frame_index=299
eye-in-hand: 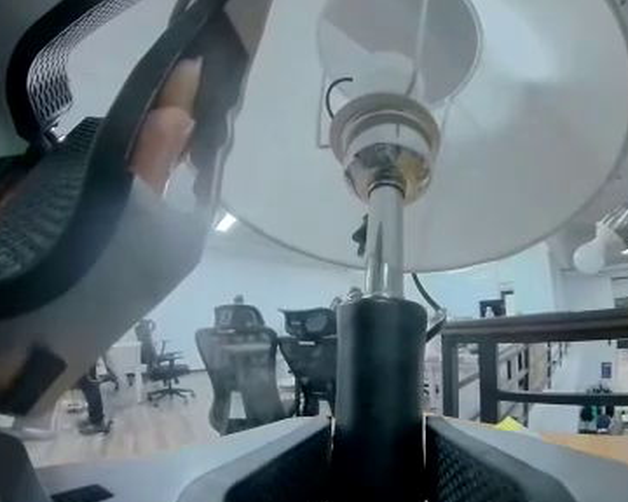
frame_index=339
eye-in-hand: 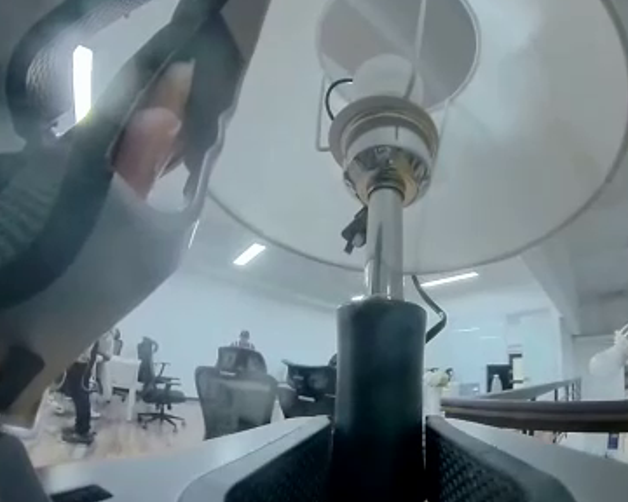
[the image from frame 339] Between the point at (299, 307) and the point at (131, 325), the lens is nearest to the point at (131, 325).
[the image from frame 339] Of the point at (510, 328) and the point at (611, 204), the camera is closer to the point at (611, 204).
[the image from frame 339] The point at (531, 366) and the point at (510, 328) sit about 0.8 m from each other.
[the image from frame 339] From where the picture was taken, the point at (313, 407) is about 1.2 m away.
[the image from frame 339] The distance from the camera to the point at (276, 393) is 1.3 m.
